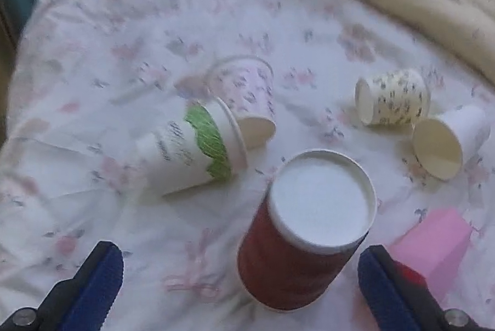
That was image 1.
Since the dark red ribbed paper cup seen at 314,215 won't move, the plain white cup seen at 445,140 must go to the left in the image to meet it.
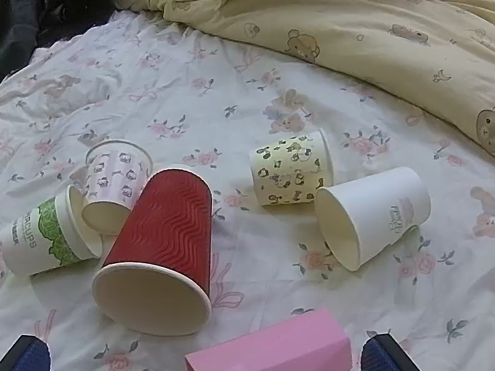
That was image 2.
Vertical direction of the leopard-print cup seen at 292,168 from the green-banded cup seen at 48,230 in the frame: up
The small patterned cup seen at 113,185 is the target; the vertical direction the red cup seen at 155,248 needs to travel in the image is up.
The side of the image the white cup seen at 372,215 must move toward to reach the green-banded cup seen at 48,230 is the left.
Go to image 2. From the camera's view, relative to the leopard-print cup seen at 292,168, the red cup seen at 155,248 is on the left.
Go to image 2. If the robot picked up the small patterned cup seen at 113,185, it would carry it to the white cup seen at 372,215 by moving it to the right in the frame.
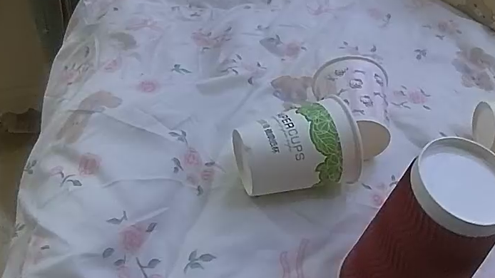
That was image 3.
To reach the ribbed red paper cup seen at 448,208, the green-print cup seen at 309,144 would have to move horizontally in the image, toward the right.
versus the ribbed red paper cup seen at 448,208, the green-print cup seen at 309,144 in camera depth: farther
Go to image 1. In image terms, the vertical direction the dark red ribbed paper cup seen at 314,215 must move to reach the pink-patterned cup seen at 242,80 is up.
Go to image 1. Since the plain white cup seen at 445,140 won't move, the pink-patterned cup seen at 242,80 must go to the right in the image to meet it.
